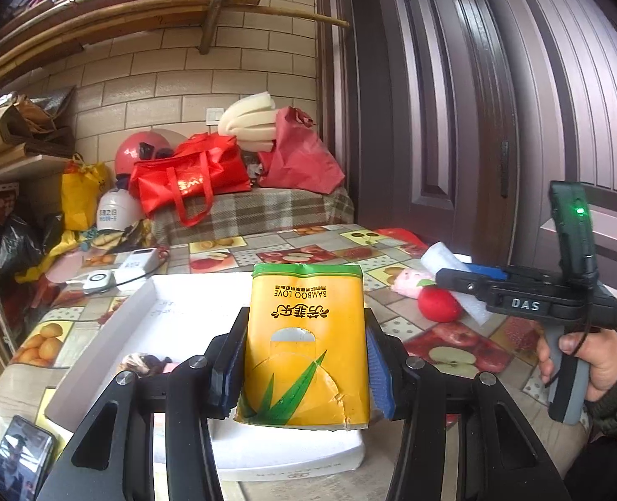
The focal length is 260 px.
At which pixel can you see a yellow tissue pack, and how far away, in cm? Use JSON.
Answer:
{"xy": [305, 343], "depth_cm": 9.3}

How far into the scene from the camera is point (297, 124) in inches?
33.29

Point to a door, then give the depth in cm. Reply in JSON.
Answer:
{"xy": [453, 107], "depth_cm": 68.1}

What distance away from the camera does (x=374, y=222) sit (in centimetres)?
103.7

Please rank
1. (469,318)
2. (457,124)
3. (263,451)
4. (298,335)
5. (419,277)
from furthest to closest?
(457,124) > (419,277) > (469,318) > (263,451) > (298,335)

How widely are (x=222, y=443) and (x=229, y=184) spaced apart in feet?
2.57

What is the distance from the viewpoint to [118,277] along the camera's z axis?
382 millimetres

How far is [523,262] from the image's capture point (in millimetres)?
532

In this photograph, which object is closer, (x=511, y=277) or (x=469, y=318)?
(x=511, y=277)

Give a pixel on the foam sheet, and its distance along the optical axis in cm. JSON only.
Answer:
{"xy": [440, 257], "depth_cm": 20.9}

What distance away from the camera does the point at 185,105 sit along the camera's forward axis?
3.020 ft

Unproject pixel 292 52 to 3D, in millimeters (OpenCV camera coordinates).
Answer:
(-81, -1044, 1044)

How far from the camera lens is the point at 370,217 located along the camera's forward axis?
3.362 feet

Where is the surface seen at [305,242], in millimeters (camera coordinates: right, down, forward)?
(-8, -21, 687)

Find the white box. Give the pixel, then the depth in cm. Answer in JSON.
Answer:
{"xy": [113, 326], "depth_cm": 23.2}

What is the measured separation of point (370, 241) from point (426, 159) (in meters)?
0.46

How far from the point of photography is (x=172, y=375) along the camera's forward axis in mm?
65

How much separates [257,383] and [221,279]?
0.32 meters

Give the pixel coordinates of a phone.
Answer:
(19, 448)

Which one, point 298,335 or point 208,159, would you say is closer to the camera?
point 298,335

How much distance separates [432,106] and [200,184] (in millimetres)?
863

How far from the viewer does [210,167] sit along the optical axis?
74.0 centimetres
